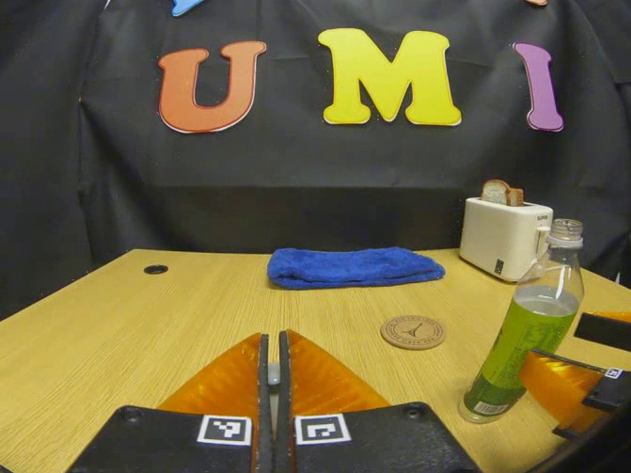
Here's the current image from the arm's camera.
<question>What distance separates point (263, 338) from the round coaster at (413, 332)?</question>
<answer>11.2 inches</answer>
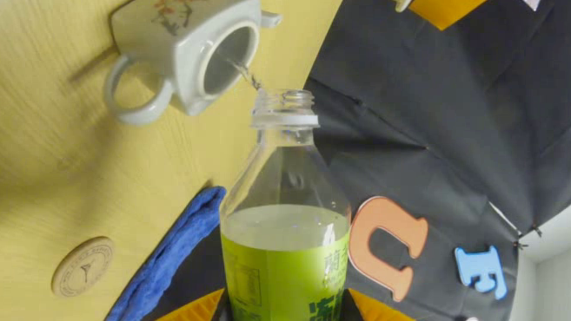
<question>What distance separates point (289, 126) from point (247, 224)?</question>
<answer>1.9 inches</answer>
